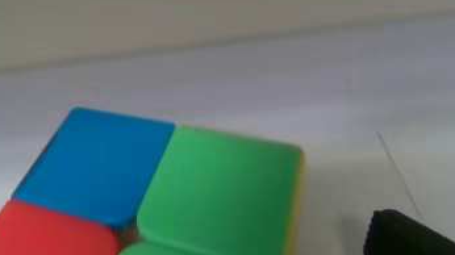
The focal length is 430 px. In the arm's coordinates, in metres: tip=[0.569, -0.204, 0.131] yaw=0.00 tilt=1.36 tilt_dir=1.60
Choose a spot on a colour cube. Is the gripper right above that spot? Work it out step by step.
Colour cube: pixel (195, 185)
Spot straight below the gripper: (172, 209)
Offset right in the image ≈ 0.007 m
Offset up in the image ≈ -0.004 m
Image right, in the arm's axes = (cos(yaw), sin(yaw)) = (cos(0.00), sin(0.00)) = (1.000, 0.000)
Image up, in the arm's axes = (-sin(yaw), cos(yaw)) = (0.000, 1.000)
Move = offset right × image right + offset up × image up = 0.007 × (1.000, 0.000) + (-0.004) × (0.000, 1.000) = (0.007, -0.004) m
Goal = tip + move = (0.569, -0.204) + (0.007, -0.004) = (0.576, -0.208) m
Distance to move = √(0.007² + (-0.004)²) = 0.008 m
Lined up (within 0.02 m)? 0.008 < 0.02, so yes
